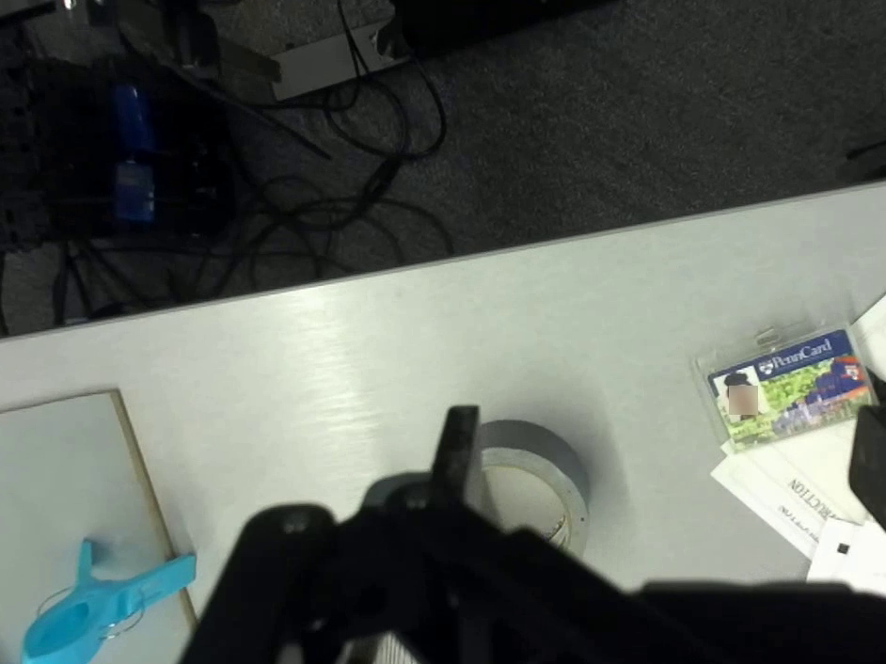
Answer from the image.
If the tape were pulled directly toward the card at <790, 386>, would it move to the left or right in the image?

right

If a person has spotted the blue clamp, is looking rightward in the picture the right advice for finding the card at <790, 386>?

yes

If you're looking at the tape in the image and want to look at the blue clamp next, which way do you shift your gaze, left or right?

left

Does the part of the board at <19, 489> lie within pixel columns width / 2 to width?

no

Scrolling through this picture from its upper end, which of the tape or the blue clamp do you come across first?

the tape

